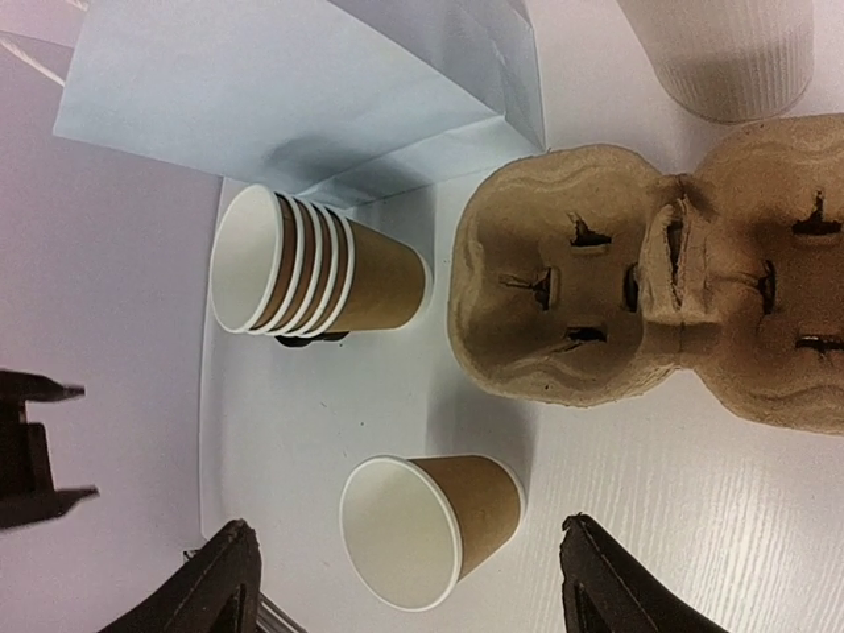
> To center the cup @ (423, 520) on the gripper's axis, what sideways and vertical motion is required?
Move 0.008 m right and 0.115 m down.
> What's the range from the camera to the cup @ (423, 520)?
It's about 0.233 m away.
